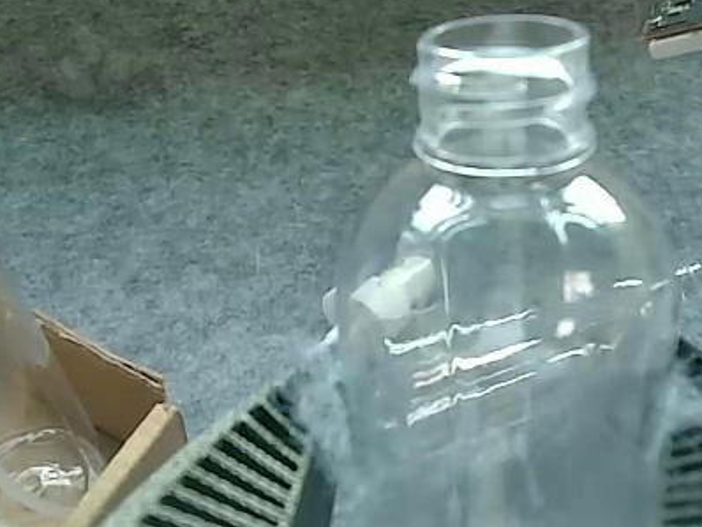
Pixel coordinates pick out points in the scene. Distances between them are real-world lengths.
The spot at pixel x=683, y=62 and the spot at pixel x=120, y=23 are 25.6 centimetres apart.
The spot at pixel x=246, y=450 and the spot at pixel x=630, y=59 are 30.7 centimetres apart.
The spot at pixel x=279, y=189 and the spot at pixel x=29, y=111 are 11.0 centimetres apart.
